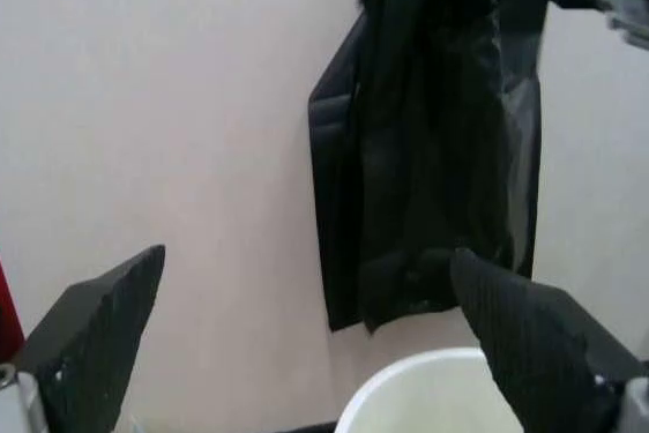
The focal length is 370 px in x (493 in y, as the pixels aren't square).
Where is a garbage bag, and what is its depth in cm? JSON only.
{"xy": [424, 107], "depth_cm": 44.1}
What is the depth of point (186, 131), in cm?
48.8
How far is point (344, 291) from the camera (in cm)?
51.5
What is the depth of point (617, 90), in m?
0.510
